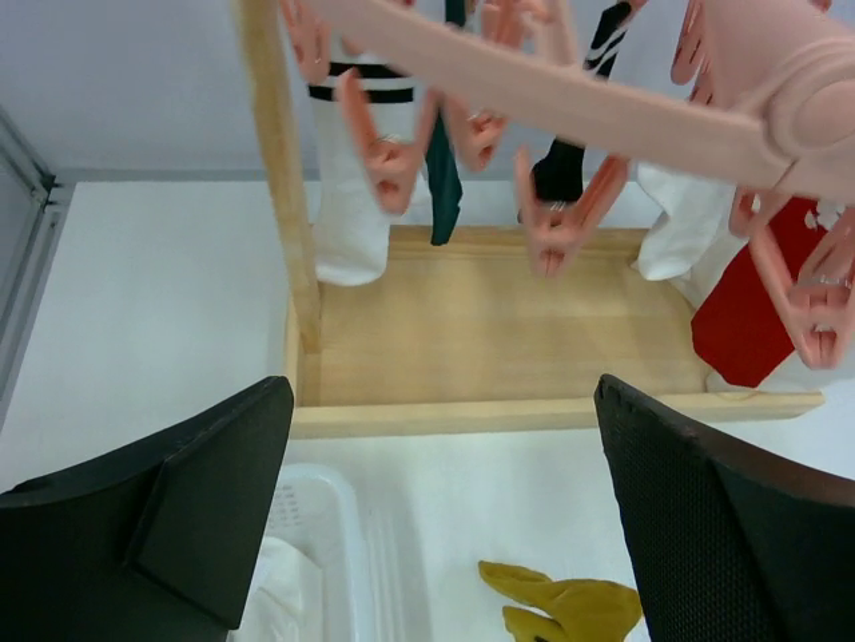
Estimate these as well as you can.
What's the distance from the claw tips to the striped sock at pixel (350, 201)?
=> ~31.0 centimetres
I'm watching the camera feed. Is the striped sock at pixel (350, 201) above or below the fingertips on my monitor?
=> above
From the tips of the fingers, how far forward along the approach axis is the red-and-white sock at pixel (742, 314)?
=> ~19.4 centimetres
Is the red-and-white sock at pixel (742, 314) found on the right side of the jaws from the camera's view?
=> yes
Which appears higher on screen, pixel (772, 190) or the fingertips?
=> pixel (772, 190)
